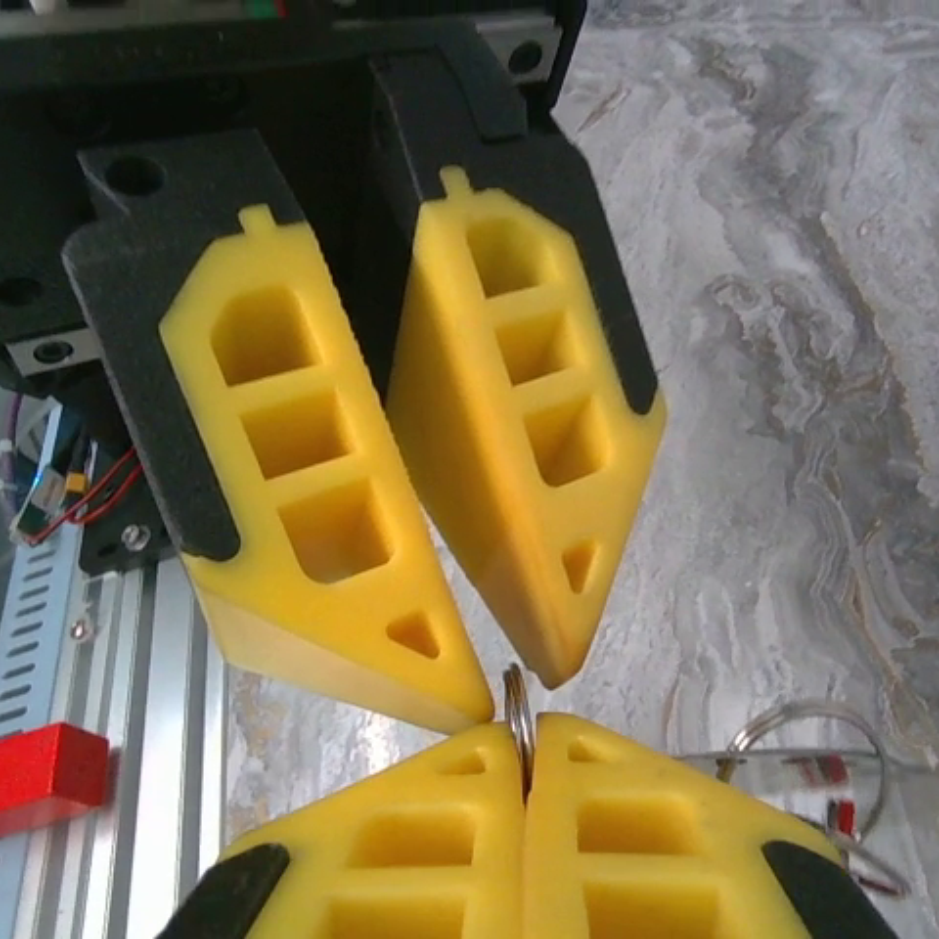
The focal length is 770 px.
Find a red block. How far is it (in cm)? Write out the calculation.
Position in the image: (12, 779)
Opposite edges: (0, 737), (26, 830)
Apparent size = sqrt((26 - 0)^2 + (830 - 737)^2) = 97 px
Real size ≈ 3.9 cm
Distance = focal length * real size / apparent size = 770 * 3.9 / 97 = 31.0 cm
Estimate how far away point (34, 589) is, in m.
0.395
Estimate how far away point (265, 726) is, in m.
0.319
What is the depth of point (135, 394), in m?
0.078
